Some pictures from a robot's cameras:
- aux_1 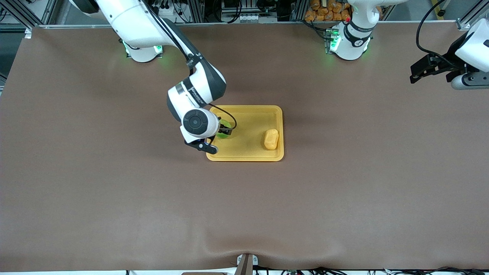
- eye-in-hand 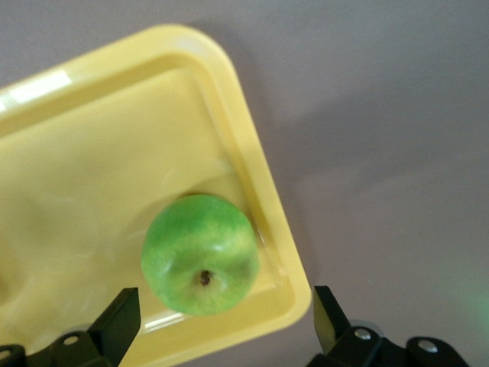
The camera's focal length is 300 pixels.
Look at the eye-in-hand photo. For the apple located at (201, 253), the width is 7.7cm.
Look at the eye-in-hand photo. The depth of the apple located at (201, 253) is 17.9cm.
